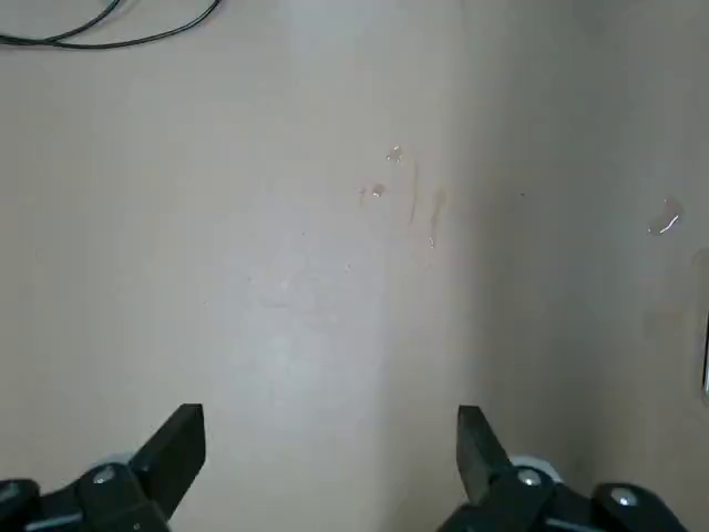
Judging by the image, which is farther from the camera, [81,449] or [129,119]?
[81,449]

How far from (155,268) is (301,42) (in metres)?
0.376

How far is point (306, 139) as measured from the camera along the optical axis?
58.4 cm

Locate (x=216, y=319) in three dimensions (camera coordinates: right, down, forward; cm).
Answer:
(-20.4, 7.0, 62.8)

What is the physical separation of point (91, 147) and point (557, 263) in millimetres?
672

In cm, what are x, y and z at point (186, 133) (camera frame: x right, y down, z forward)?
(-23.6, -19.3, 59.5)

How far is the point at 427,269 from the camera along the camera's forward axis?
23.41 inches

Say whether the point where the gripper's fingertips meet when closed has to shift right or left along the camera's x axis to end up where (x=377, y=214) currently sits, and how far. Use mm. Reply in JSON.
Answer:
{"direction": "right", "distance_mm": 37}

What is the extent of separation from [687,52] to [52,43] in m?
0.838

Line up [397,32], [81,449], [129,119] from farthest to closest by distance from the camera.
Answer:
1. [81,449]
2. [129,119]
3. [397,32]

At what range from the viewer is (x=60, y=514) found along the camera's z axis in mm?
93

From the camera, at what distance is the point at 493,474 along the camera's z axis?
0.105m

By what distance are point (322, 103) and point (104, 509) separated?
0.563m

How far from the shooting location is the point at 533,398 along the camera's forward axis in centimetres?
60.5

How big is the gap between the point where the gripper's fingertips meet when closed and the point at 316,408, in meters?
0.503

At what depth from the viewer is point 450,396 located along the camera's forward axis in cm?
61.4

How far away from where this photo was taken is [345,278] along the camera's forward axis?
1.986 feet

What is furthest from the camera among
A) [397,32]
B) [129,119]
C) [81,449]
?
[81,449]

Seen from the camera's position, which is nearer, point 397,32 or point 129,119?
point 397,32

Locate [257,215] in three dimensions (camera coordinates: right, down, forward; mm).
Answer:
(-139, -79, 603)

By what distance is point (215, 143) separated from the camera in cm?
59.4

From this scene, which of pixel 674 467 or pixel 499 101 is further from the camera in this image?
pixel 674 467

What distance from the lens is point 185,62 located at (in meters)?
0.583

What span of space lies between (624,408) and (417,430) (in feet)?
0.954

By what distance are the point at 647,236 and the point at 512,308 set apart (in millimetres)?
199

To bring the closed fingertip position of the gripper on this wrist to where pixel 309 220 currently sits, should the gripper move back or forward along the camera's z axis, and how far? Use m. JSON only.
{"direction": "forward", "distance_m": 0.443}

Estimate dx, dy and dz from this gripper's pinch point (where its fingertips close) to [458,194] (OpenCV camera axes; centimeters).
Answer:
(14.5, -15.5, 42.2)
